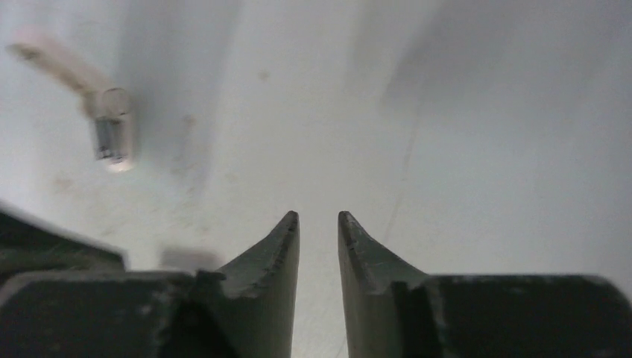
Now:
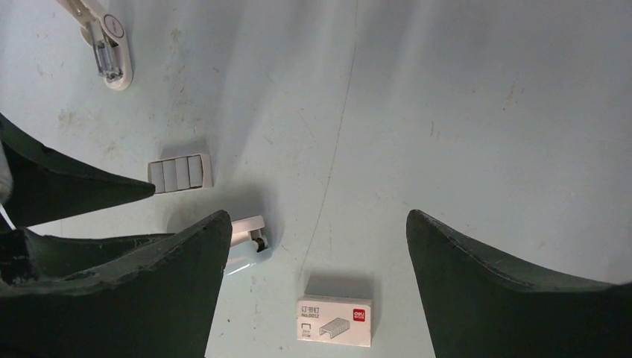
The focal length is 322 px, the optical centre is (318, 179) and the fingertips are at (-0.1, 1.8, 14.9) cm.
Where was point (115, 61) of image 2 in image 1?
[117, 141]
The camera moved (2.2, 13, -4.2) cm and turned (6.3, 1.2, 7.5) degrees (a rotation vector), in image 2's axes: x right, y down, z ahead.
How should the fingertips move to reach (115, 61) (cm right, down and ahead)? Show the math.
Same point in image 1: (117, 141)
Lens distortion: small
With the camera's turn undone = (117, 141) rotated by (-6.3, -1.2, -7.5) degrees = (107, 203)
Disparity in y = 203 - 61 = 142 px
Pixels from centre = 203 - 179 = 24 px
Depth = (focal length * move down - pixels from centre * move ahead) / disparity = (322 * 13 - 24 * (-4.2)) / 142 = (4186 - (-100.8)) / 142 = 4286.8 / 142 = 30.2 cm
Right of the camera: about -19.3 cm
Down from the camera: about -11.2 cm
Offset = (right, down, depth) - fingertips = (-19.3, -11.2, 30.2) - (-0.1, 1.8, 14.9) = (-19.2, -13.0, 15.3) cm
Is that point where the fingertips would close? no
